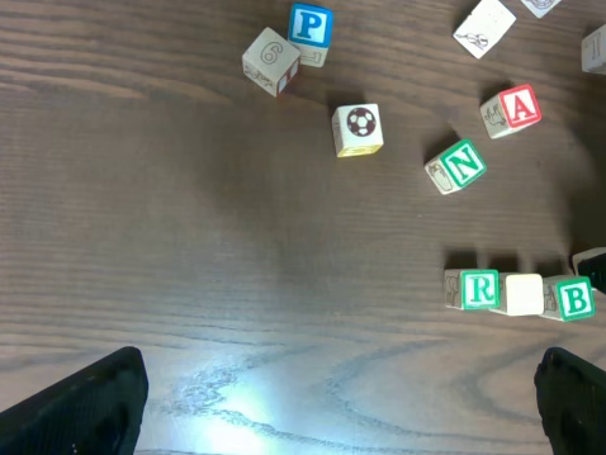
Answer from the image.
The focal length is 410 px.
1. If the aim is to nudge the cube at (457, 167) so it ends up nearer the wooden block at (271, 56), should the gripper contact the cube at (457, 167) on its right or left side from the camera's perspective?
right
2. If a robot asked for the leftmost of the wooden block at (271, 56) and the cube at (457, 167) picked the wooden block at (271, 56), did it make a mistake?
no
